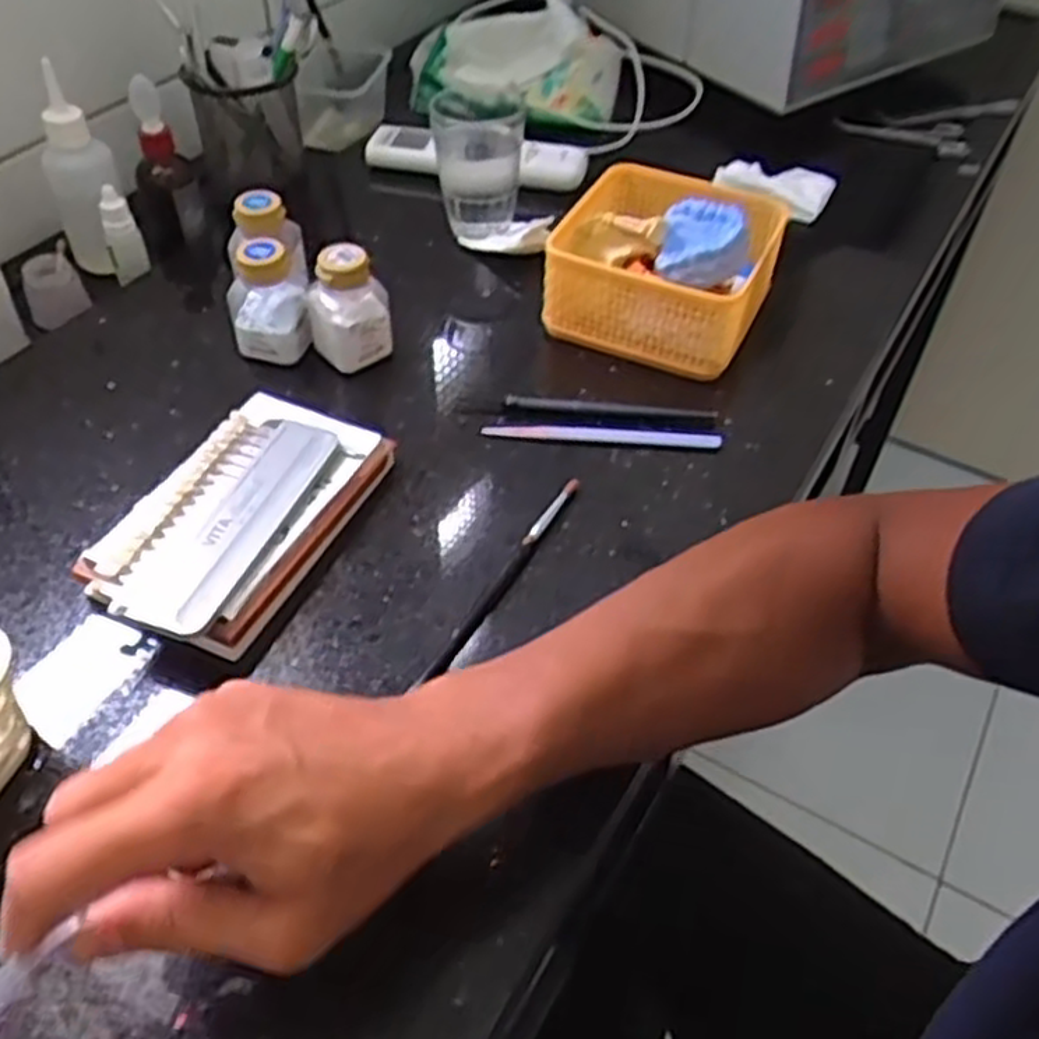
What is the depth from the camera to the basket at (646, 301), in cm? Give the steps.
Edges: (547, 239), (766, 298)
True size across the view ~ 15.5 cm
Size in the image = sqrt((766 - 547)**2 + (298 - 239)**2) = 227 px
Focal length ~ 930 px
Depth = focal length * true size / size in the image = 930 * 15.5 / 227 = 63.5 cm
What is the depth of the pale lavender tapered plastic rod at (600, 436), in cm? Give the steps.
Edges: (481, 429), (721, 442)
True size across the view ~ 14.6 cm
Size in the image = sqrt((721 - 481)**2 + (442 - 429)**2) = 240 px
Depth = focal length * true size / size in the image = 930 * 14.6 / 240 = 56.6 cm
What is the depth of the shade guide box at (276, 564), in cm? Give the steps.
Edges: (358, 425), (188, 641)
True size across the view ~ 14.7 cm
Size in the image = sqrt((358 - 188)**2 + (641 - 425)**2) = 275 px
Depth = focal length * true size / size in the image = 930 * 14.7 / 275 = 49.7 cm
